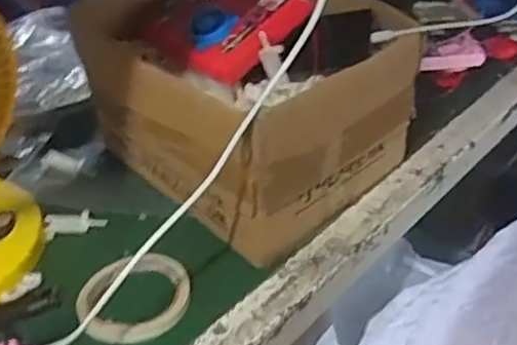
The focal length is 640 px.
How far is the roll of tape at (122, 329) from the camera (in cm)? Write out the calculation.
Edges: (76, 299), (190, 299)
Real size: about 10.6 cm
Apparent size = 190 - 76 = 114 px
Distance = focal length * real size / apparent size = 640 * 10.6 / 114 = 59.5 cm
